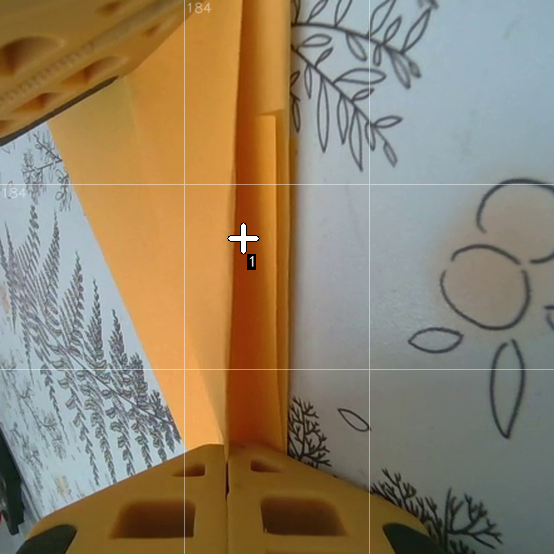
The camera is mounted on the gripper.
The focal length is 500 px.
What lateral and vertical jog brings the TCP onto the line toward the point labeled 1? It needs 0.2 centimetres to the right and 4.4 centimetres up.
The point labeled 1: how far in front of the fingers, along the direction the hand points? Approx. 0.5 centimetres.
